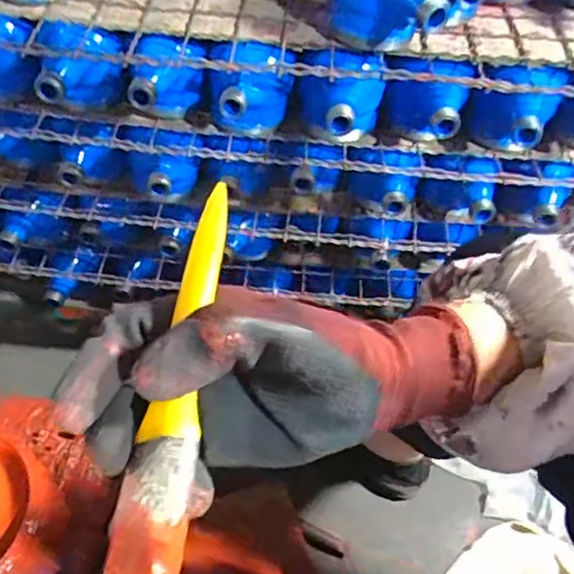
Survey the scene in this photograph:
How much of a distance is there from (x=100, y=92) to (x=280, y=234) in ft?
0.761

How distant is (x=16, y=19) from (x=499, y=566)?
30.46 inches

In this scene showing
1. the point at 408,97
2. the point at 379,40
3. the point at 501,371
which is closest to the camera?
the point at 501,371

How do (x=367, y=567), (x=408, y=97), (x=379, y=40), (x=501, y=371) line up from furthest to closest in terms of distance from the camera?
(x=367, y=567)
(x=408, y=97)
(x=379, y=40)
(x=501, y=371)

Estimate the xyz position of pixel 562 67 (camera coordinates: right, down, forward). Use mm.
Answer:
(243, -192, 556)

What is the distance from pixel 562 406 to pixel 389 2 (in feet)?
1.203

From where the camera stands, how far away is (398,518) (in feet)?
2.287

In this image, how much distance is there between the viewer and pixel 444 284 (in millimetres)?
333

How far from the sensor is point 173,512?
0.595ft

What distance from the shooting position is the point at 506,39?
0.584m

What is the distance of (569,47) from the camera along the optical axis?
22.62 inches

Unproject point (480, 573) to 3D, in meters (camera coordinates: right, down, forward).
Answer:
(0.225, 0.334, 0.674)

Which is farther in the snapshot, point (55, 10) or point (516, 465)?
point (55, 10)

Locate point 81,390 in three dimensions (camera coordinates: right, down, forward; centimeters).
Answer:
(-7.2, 3.6, 20.0)

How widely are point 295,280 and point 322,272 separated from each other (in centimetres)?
3.5

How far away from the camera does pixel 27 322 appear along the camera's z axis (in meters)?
0.863

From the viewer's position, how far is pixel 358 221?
0.702 metres

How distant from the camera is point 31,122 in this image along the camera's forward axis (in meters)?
0.616

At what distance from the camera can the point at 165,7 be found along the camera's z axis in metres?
0.586

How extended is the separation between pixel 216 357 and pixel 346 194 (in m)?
0.519

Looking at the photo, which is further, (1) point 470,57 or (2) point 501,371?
(1) point 470,57

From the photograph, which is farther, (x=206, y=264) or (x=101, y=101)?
(x=101, y=101)

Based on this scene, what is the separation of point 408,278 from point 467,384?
504 millimetres
